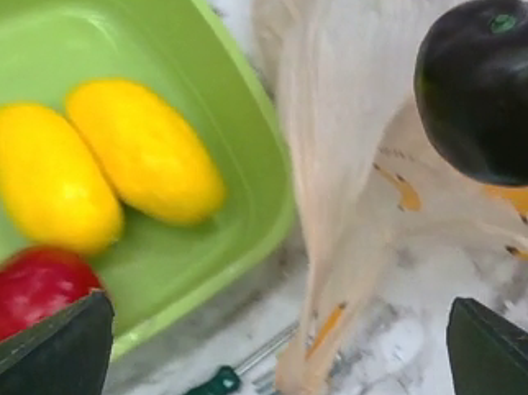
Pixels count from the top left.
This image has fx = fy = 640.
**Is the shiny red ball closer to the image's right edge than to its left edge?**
No.

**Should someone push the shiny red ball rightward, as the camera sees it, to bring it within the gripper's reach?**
Yes.

